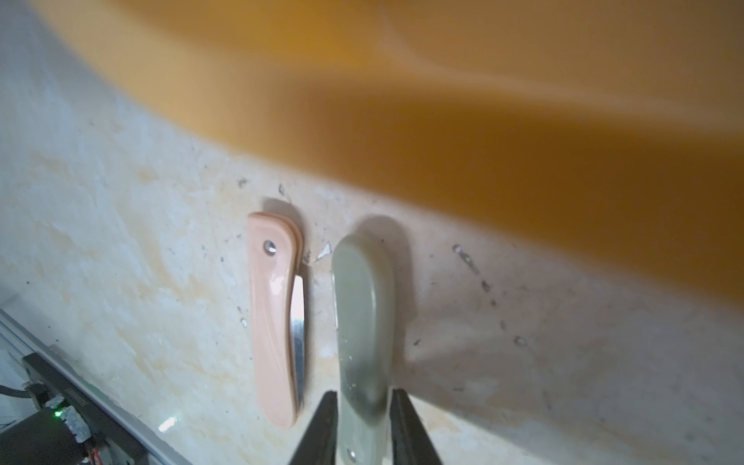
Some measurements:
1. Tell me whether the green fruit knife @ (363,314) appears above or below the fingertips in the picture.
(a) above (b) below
a
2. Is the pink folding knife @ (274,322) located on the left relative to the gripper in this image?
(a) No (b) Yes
b
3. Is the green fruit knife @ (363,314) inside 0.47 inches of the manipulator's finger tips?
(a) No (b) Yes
a
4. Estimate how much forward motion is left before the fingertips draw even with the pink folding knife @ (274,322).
1.7 centimeters.
